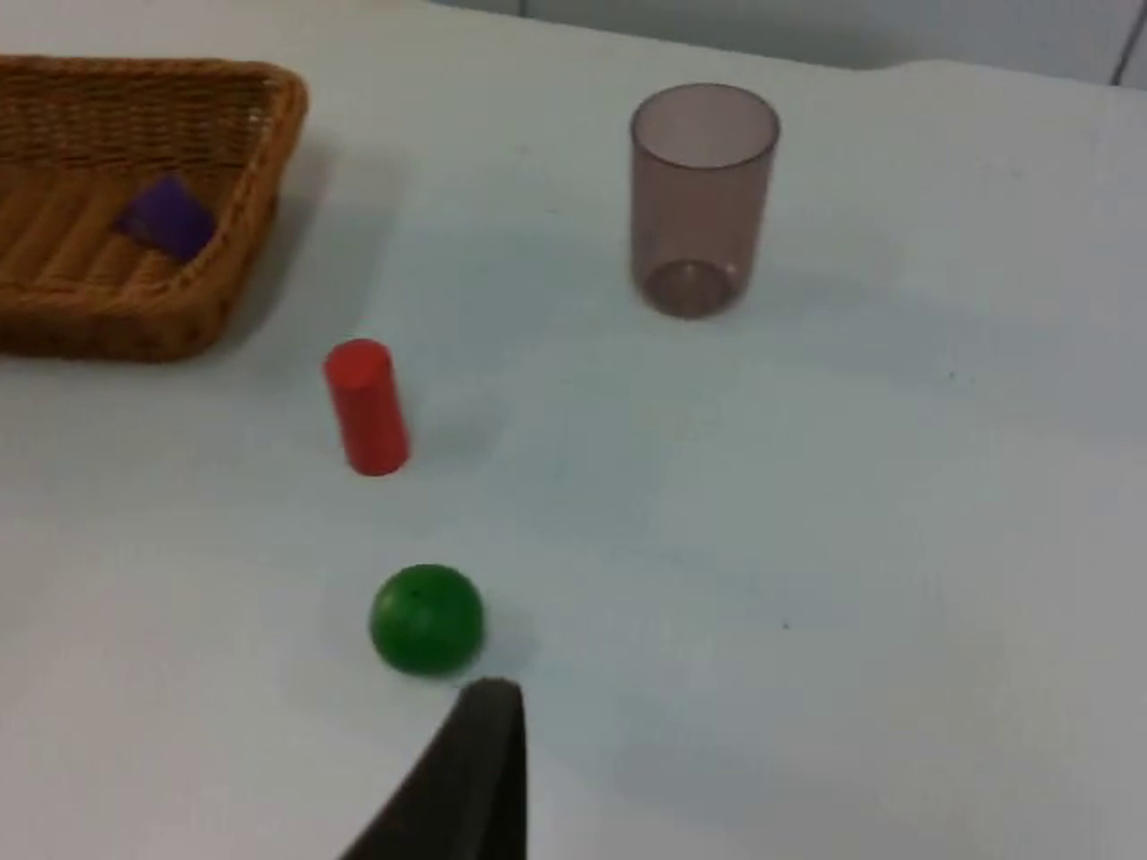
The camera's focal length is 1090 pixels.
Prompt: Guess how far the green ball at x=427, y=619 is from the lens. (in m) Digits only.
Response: 0.407

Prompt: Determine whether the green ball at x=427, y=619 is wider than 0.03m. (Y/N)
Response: Y.

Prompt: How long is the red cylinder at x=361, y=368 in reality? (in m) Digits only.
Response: 0.063

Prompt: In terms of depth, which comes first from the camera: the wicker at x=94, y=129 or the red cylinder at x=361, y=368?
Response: red cylinder

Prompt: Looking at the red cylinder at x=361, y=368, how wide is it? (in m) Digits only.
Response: 0.026

